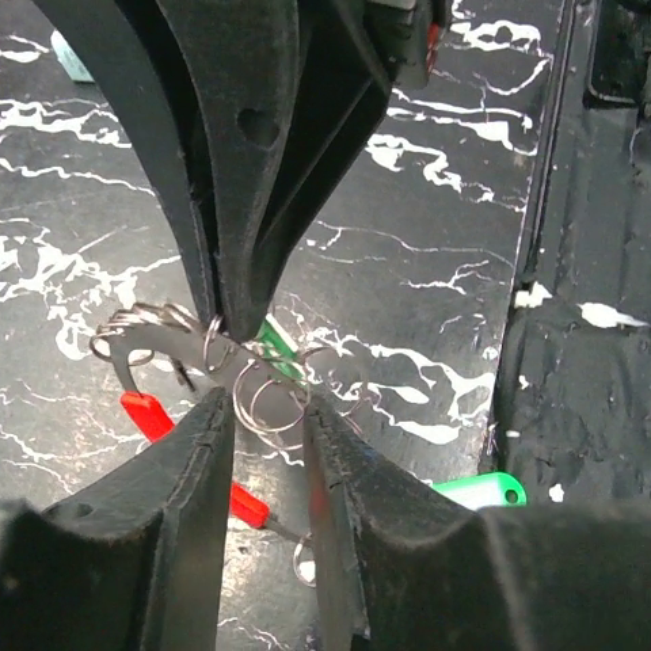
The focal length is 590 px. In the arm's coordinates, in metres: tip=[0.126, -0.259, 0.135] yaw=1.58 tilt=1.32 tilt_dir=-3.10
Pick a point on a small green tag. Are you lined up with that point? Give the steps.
Small green tag: pixel (491, 488)
Spot straight below the gripper: (295, 490)
Offset right in the picture ≈ 0.083 m
Offset up in the picture ≈ -0.002 m
Picture right, in the arm's axes = (cos(yaw), sin(yaw)) = (cos(1.58), sin(1.58)) = (-0.009, 1.000)
Picture up, in the arm's axes = (-sin(yaw), cos(yaw)) = (-1.000, -0.009)
Move = offset right * picture right + offset up * picture up = 0.083 * (-0.009, 1.000) + (-0.002) * (-1.000, -0.009) = (0.001, 0.083) m
New position = tip + move = (0.126, -0.259) + (0.001, 0.083) = (0.127, -0.176) m
Distance to move = sqrt(0.001^2 + 0.083^2) = 0.083 m
Lined up (within 0.02 m)? 0.083 >= 0.02, so no
